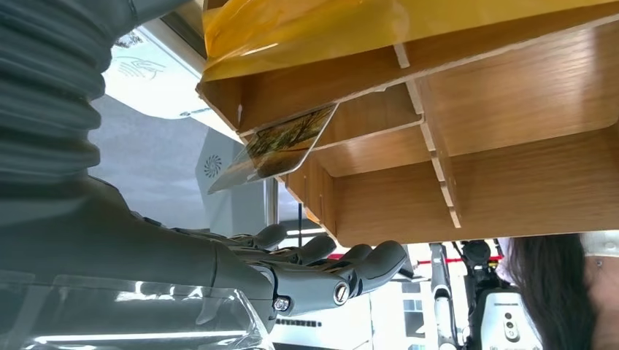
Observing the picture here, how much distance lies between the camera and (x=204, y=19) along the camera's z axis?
0.570ft

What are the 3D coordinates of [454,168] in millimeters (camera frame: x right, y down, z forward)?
(108, -7, 233)

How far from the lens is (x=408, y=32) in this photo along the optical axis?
115 millimetres

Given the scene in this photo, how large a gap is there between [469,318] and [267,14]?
6.512ft

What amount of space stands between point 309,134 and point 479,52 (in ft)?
0.242

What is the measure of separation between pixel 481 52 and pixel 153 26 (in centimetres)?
16.7

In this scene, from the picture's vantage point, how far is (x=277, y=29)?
143 mm

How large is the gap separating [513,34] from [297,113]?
9.6cm

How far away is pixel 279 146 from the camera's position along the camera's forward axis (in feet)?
0.484

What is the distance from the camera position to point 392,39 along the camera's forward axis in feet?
0.389

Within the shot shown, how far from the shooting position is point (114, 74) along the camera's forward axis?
0.210 m

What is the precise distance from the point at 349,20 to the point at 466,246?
1.850 metres

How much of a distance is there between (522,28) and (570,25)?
1.4 centimetres

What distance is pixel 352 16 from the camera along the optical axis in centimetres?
12.4

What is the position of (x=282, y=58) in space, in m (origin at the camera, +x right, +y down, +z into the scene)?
(-0.012, -0.054, 0.142)

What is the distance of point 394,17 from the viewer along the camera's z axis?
0.116 m

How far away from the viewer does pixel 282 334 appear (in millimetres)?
5435

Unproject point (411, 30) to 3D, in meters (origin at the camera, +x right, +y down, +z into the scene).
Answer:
(0.038, -0.054, 0.115)
